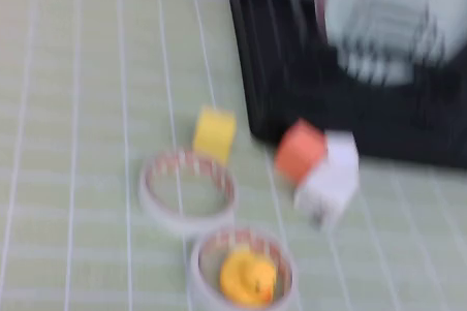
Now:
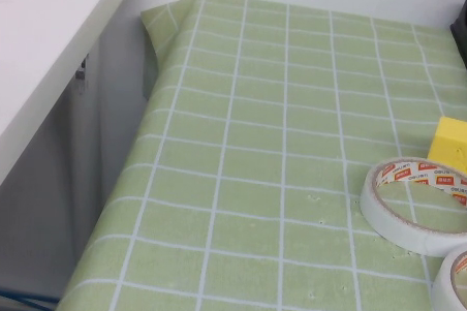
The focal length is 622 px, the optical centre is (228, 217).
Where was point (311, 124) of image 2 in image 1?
[99, 113]
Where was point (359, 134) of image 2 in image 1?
[140, 121]
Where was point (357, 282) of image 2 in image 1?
[131, 266]
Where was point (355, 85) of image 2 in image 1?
[141, 67]
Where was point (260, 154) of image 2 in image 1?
[52, 148]
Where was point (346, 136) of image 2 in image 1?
[129, 124]
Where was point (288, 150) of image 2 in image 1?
[78, 142]
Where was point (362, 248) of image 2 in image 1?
[136, 235]
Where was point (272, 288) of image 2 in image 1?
[61, 280]
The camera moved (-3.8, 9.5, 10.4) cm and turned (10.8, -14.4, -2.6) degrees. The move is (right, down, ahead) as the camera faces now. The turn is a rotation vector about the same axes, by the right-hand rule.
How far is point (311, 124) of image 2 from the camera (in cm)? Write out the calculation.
Match in image 1: (99, 113)
Lens distortion: small
Corrected for the turn = (99, 113) rotated by (-10.8, 14.4, 2.6) degrees = (260, 231)
Shift in y = 231 - 124 = 107 px
Pixels from centre = 231 - 217 = 14 px
Depth = (focal length * move down - pixels from centre * move ahead) / shift = (622 * 9.5 - 14 * 10.4) / 107 = (5909 - 145.6) / 107 = 5763.4 / 107 = 53.9 cm
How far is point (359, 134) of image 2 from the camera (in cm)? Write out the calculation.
Match in image 1: (140, 121)
Lens distortion: small
Corrected for the turn = (140, 121) rotated by (-10.8, 14.4, 2.6) degrees = (299, 239)
Shift in y = 239 - 134 = 105 px
Pixels from centre = 239 - 217 = 22 px
Depth = (focal length * move down - pixels from centre * move ahead) / shift = (622 * 9.5 - 22 * 10.4) / 105 = (5909 - 228.8) / 105 = 5680.2 / 105 = 54.1 cm
